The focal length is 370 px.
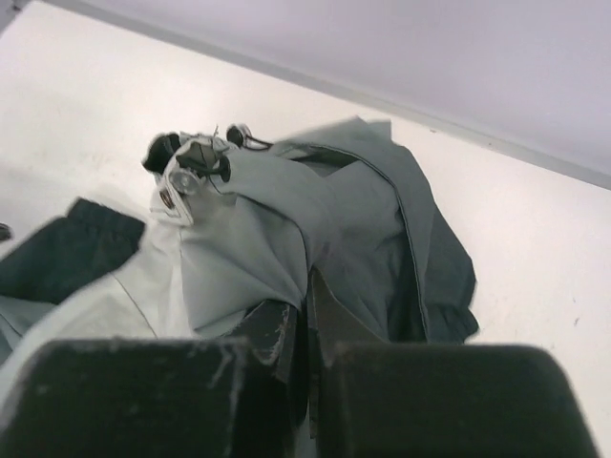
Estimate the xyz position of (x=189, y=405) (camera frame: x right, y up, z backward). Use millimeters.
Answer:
(-10, -15, -31)

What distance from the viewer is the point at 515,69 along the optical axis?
1.454ft

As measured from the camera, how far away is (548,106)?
0.471 m

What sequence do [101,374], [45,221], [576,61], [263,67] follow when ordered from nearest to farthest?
[101,374]
[576,61]
[45,221]
[263,67]

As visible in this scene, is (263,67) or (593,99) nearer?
(593,99)

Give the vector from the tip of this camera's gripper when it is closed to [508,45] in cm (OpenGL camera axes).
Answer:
(23.2, 23.1, -27.1)

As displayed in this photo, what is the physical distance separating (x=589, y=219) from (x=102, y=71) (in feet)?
2.463

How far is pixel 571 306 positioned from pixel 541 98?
265mm

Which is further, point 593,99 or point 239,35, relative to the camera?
point 239,35

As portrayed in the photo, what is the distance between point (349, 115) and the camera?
557 mm

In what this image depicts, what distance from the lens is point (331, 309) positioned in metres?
0.098

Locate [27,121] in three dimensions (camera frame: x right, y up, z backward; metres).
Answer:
(-0.410, 0.161, -0.538)

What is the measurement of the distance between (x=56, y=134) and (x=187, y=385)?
632 millimetres

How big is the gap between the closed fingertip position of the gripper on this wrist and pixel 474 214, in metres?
0.425

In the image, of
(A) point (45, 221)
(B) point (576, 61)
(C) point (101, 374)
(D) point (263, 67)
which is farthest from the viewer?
(D) point (263, 67)

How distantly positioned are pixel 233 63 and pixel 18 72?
33.0cm

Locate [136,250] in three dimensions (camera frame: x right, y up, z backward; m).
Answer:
(-0.207, -0.023, -0.451)

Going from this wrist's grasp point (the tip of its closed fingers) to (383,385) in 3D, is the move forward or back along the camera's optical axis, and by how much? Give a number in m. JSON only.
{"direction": "back", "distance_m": 0.118}

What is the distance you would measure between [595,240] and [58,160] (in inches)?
29.37

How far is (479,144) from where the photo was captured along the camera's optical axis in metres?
0.546

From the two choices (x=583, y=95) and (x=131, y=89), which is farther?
(x=131, y=89)

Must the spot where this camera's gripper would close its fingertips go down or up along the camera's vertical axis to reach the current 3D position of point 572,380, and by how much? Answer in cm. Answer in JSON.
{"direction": "down", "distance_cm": 15.7}

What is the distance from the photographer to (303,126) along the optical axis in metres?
0.548

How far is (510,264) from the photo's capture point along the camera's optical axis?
18.92 inches

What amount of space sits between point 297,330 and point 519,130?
1.819 ft

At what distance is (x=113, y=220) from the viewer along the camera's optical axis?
1.533 ft

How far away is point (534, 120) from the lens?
1.634 ft
